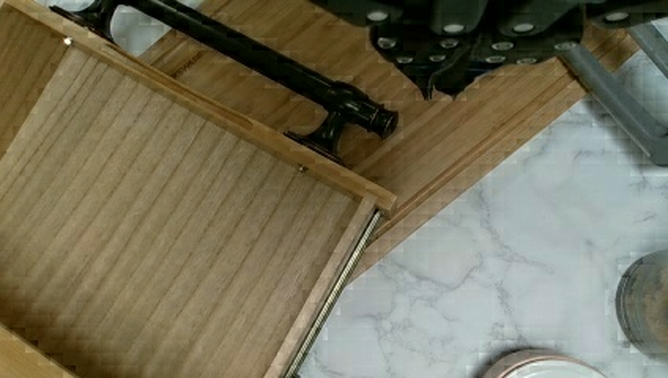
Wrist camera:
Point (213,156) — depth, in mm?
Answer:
443 mm.
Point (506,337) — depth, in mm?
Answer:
420 mm.
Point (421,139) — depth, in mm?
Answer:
438 mm.
